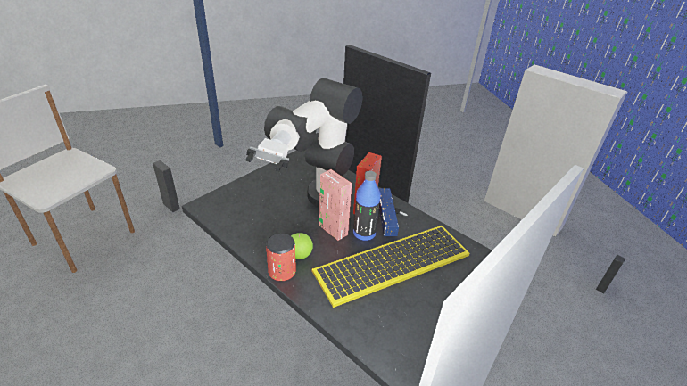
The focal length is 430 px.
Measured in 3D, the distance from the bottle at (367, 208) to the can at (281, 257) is 1 foot.
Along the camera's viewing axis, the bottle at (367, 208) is 4 feet out.
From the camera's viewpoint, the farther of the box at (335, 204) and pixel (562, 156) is pixel (562, 156).
